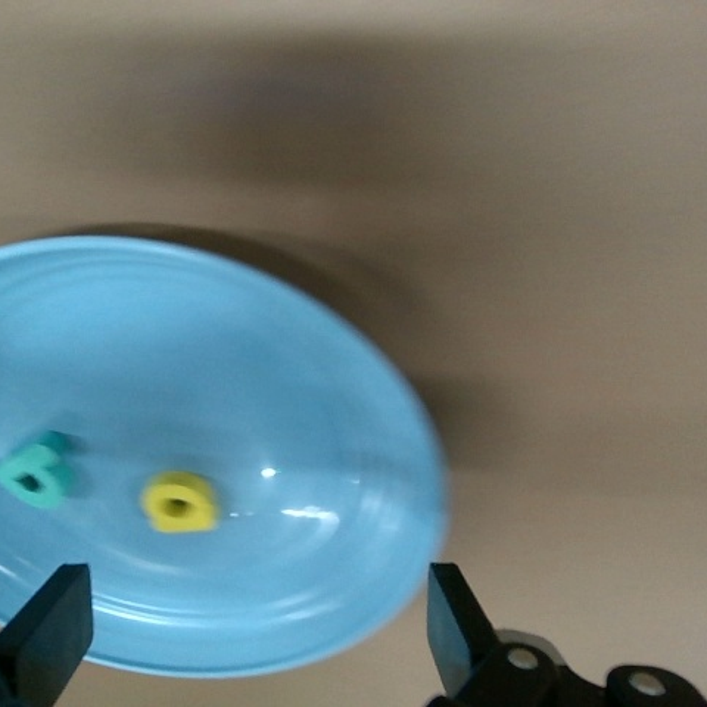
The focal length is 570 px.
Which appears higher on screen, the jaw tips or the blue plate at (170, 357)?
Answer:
The blue plate at (170, 357) is higher in the image.
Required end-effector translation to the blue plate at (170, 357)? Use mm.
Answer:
Looks like 31 millimetres left, 61 millimetres up and 25 millimetres forward.
